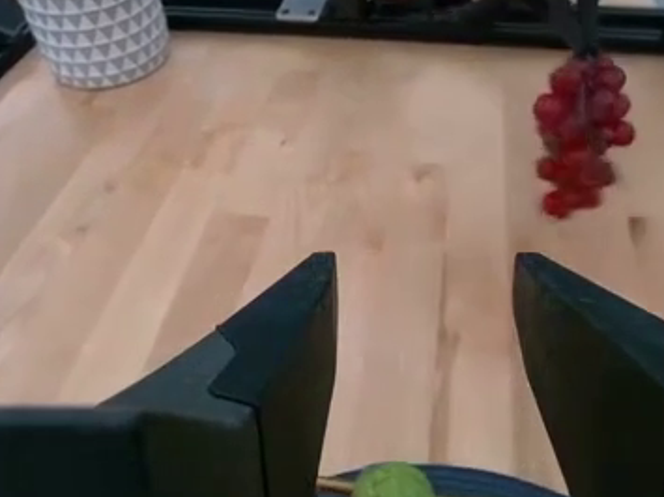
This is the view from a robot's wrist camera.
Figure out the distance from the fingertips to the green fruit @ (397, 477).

10.8 centimetres

